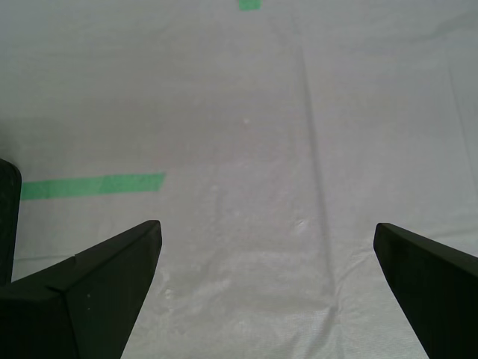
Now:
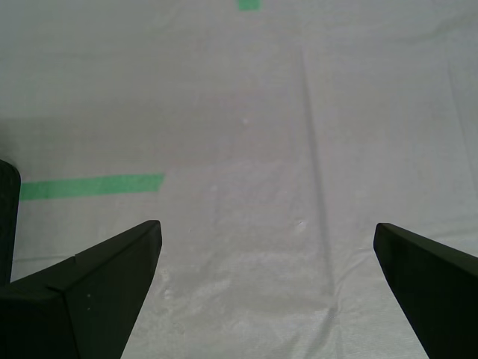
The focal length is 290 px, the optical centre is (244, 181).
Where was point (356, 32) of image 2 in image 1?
[356, 32]
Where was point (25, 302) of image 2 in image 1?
on the gripper
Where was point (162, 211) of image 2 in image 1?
[162, 210]
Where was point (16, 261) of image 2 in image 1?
[17, 260]
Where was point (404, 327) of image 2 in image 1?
[404, 327]
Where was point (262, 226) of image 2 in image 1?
[263, 225]
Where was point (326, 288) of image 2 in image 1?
[326, 287]
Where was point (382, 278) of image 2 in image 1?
[382, 278]
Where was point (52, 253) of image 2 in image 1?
[53, 252]
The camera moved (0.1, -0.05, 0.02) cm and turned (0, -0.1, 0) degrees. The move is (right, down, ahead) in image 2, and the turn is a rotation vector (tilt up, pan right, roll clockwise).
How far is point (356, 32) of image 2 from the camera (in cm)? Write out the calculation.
Match in image 1: (356, 32)
Lens distortion: small
With the camera's turn undone = (356, 32) rotated by (0, 0.1, 0) degrees = (357, 32)
Disparity in x = 357 - 356 = 1 px, too small to triangulate
Depth ≈ 34.2 cm
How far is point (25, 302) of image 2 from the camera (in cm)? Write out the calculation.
Match in image 1: it moves with the camera, so can't triangulate
Depth ≈ 4.8 cm
